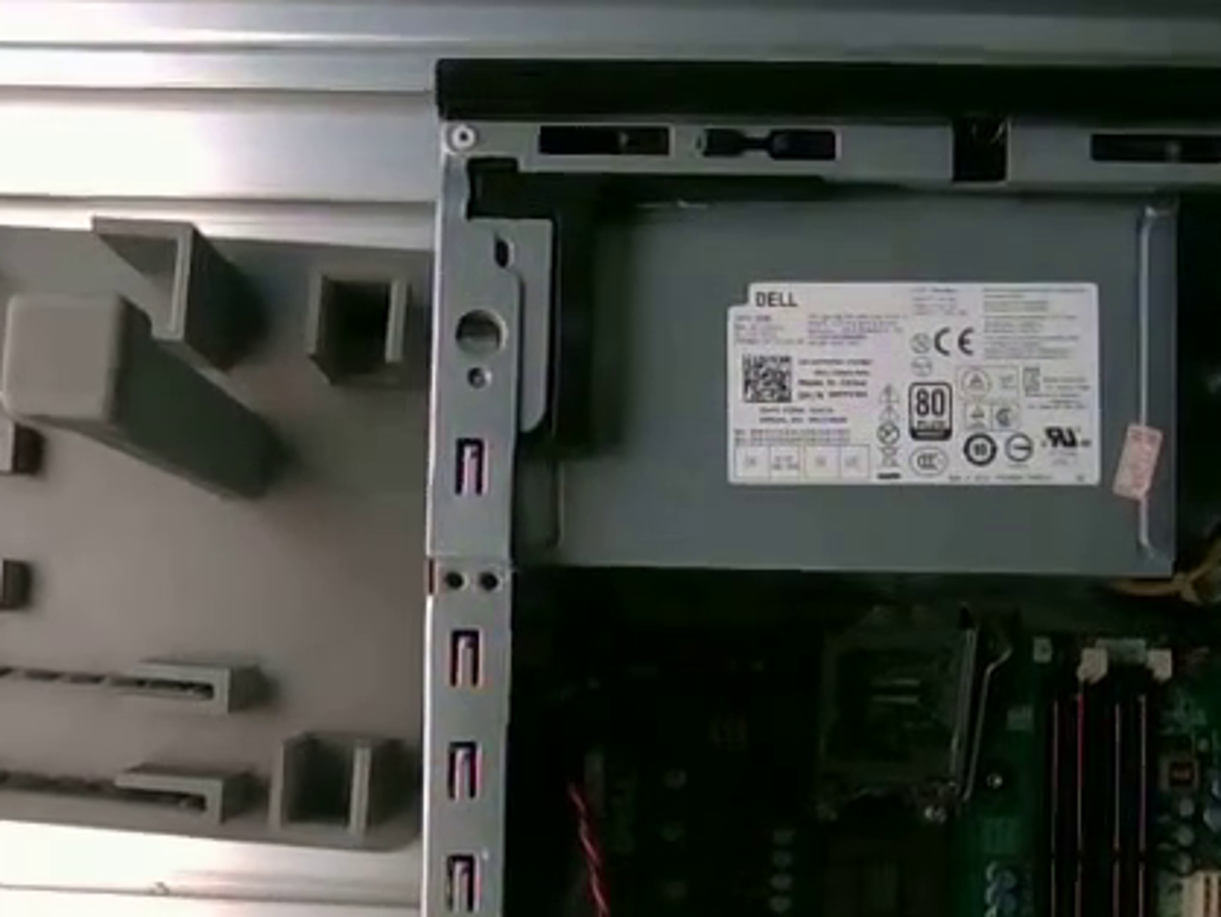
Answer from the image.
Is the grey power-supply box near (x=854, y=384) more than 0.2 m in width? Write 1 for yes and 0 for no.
0
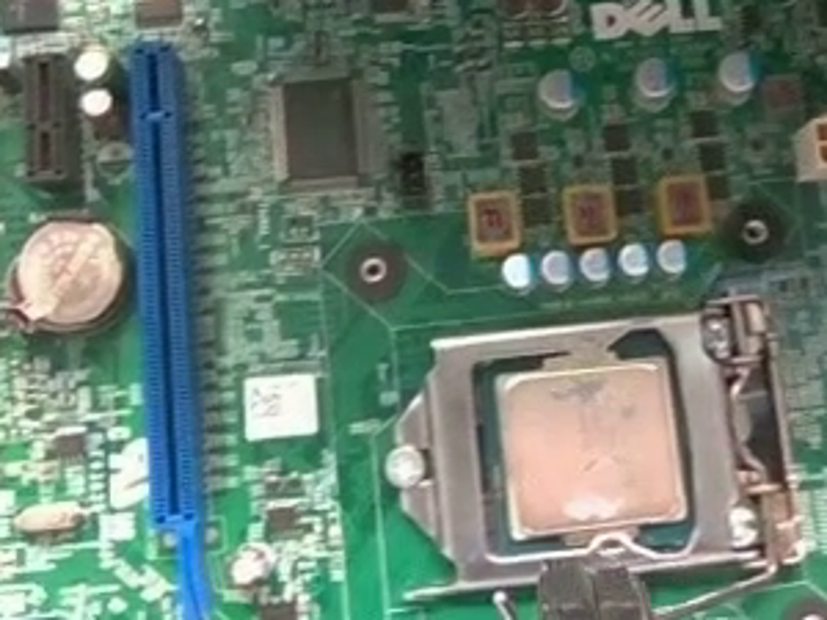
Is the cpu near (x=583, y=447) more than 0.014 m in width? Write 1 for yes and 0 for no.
1
